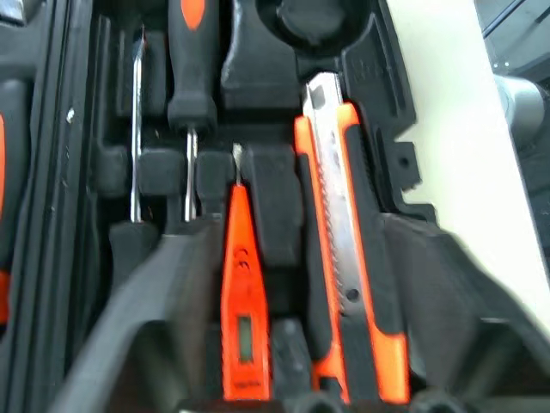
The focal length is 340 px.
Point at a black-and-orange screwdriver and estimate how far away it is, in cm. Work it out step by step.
Location: (245, 322)
Edges: (224, 273), (261, 272)
Span in pixels = √((261 − 224)² + (273 − 272)²) = 37 px
True span ≈ 1.4 cm
Depth = focal length × true span ÷ span in pixels = 340 × 1.4 ÷ 37 = 12.9 cm
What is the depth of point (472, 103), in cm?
18.7
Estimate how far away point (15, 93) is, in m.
0.139
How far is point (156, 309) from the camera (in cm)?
6.6
